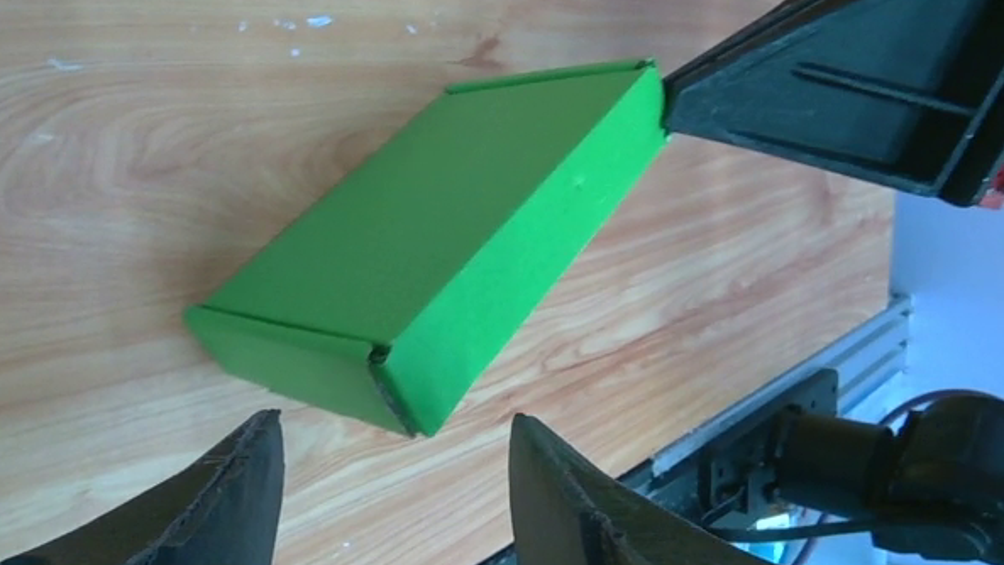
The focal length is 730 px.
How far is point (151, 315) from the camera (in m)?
0.200
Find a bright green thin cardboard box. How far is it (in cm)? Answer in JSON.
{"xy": [380, 303], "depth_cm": 16.7}
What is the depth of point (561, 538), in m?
0.098
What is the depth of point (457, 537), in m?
0.296
